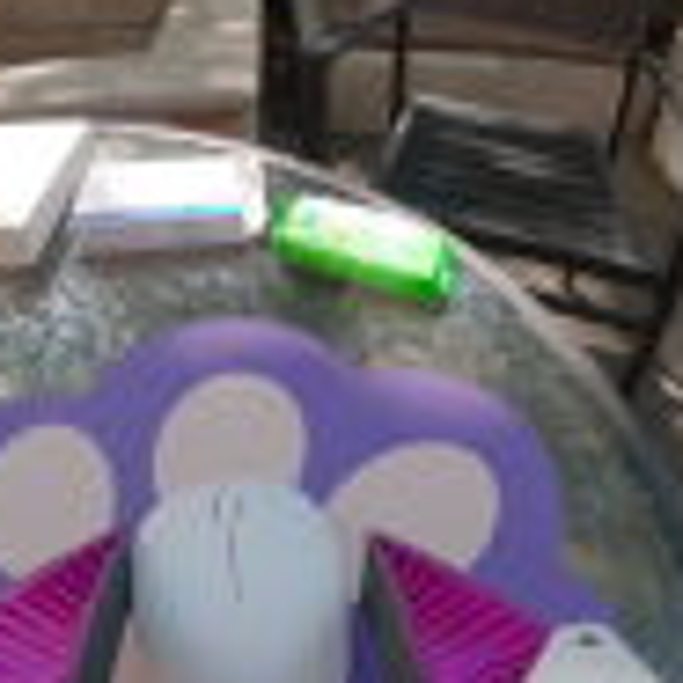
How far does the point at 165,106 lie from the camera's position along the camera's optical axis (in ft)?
3.604

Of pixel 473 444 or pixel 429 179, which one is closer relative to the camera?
pixel 473 444

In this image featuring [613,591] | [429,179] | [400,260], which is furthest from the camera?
[429,179]

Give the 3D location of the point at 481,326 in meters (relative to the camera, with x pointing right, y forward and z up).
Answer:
(0.068, 0.307, 0.007)

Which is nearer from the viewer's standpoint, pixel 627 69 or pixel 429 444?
pixel 429 444

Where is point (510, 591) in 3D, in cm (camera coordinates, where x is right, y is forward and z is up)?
(6.2, 21.1, -8.8)

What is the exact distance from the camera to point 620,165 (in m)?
2.010

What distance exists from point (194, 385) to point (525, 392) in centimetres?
14.4

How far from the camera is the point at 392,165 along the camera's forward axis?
103.3 cm

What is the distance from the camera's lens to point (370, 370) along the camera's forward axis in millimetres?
281

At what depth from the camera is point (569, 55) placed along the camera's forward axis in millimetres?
2051

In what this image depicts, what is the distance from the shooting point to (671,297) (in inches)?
32.60

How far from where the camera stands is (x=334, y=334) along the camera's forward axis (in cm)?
29.6

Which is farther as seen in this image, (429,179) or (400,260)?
(429,179)

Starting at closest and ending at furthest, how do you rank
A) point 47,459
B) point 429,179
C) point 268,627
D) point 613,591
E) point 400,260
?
point 268,627 → point 613,591 → point 47,459 → point 400,260 → point 429,179

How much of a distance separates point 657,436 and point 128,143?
1175mm

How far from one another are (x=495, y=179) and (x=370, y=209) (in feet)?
2.420

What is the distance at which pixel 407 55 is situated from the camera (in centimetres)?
116.9

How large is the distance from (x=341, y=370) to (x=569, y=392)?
0.105 meters

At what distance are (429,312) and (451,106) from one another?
1037 millimetres

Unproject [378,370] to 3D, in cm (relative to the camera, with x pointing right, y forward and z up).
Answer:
(1.6, 28.1, -1.3)

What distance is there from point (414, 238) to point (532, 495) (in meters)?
0.146

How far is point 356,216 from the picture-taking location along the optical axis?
33.2 centimetres
